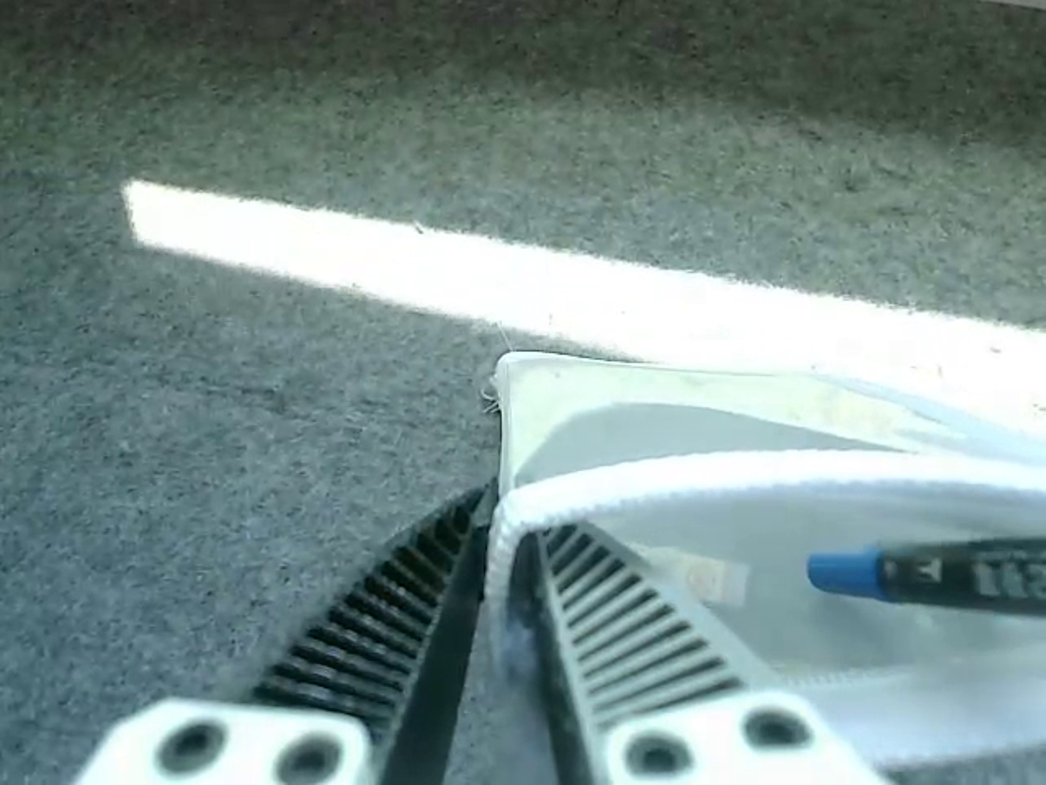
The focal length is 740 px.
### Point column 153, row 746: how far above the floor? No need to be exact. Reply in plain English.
Relative to the floor, the height of point column 153, row 746 is 20 centimetres.

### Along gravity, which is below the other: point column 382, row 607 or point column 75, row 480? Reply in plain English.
The one that's lower is point column 75, row 480.

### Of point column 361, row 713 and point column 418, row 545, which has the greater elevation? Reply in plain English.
The one that's higher is point column 361, row 713.

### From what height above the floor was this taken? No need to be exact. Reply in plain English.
The lens's height over the floor is 28 centimetres.

